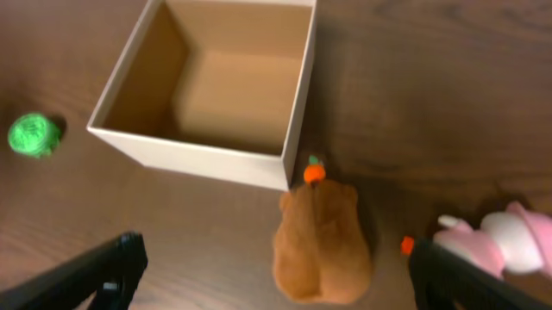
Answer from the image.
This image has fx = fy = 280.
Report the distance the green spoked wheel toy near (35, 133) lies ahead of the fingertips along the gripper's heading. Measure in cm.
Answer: 25 cm from the fingertips.
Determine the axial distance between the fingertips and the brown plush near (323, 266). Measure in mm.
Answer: Roughly 84 mm.
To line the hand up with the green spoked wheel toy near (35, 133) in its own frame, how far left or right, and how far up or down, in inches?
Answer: To center the green spoked wheel toy near (35, 133) on the tool axis, the gripper moves 12 in to the left and 2 in down.
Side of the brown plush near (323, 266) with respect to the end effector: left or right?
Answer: Right, I think.
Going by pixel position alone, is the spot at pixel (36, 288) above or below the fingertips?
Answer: In the camera image, the spot at pixel (36, 288) is below the fingertips.
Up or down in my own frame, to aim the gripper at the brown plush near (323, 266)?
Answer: In the end effector's frame, the vertical direction toward the brown plush near (323, 266) is down.
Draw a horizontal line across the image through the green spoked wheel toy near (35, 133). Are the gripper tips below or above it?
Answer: In the image, the gripper tips are below the green spoked wheel toy near (35, 133).
